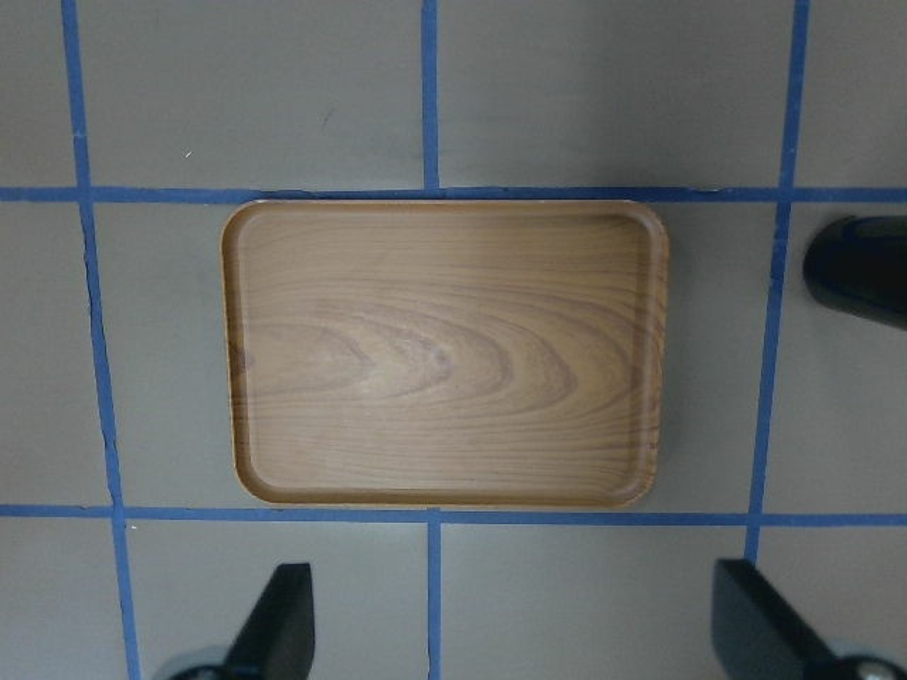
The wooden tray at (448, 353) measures 31.0 centimeters across.
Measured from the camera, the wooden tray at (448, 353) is 47.4 centimeters away.
